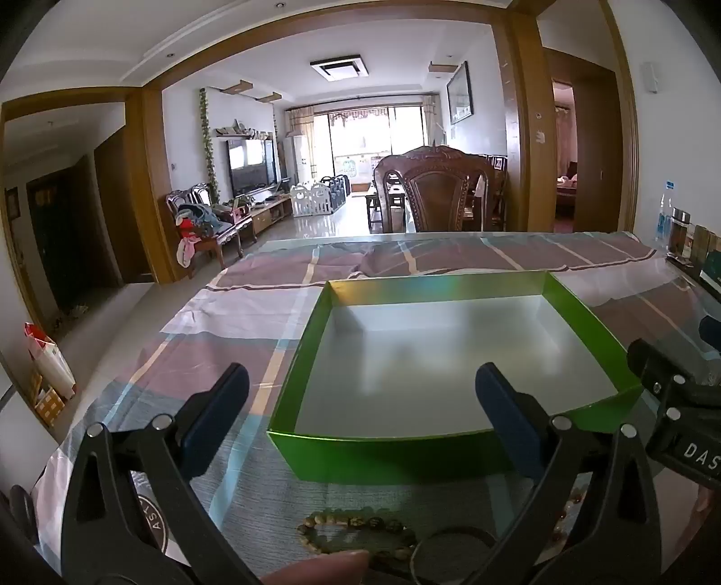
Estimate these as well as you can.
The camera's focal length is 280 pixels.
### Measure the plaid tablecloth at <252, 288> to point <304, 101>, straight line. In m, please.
5.97 meters

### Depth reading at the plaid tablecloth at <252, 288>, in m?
0.49 meters

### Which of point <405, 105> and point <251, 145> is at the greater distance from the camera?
point <405, 105>

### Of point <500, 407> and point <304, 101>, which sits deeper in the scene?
point <304, 101>

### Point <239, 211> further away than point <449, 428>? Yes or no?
yes

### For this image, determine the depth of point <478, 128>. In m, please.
2.89 meters

